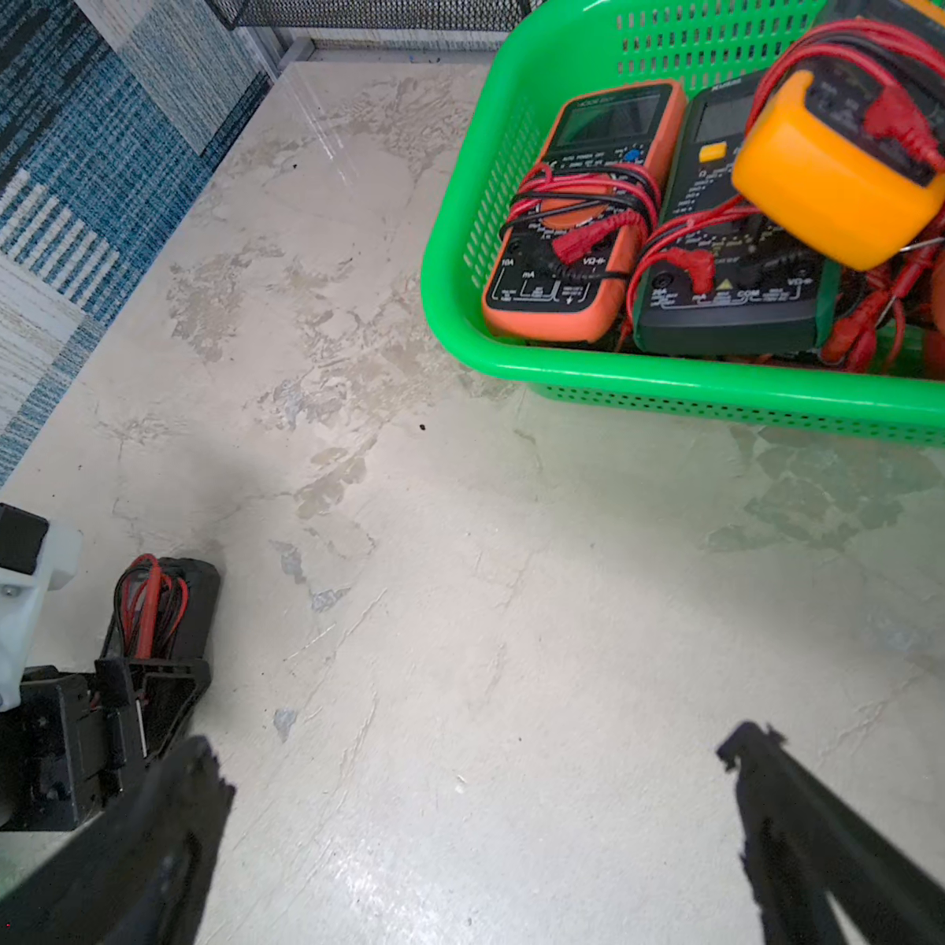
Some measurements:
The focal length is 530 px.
**Question:** Relative to the gripper's current aim, how far over and up or down is the green basket seen at [709, 383], in cm? No need to be exact. Tell me briefly.
**Answer:** The offset is 10cm to the right and 2cm up.

**Question:** how much distance between gripper fingers and the multimeter seen at [171, 598]
Report lengths in cm. No need to be exact. Tell me briefly.
**Answer:** Distance is 31cm.

**Question:** If the gripper moves 22cm in the direction it points, is it still short of the green basket seen at [709, 383], or not? True or false?
**Answer:** false

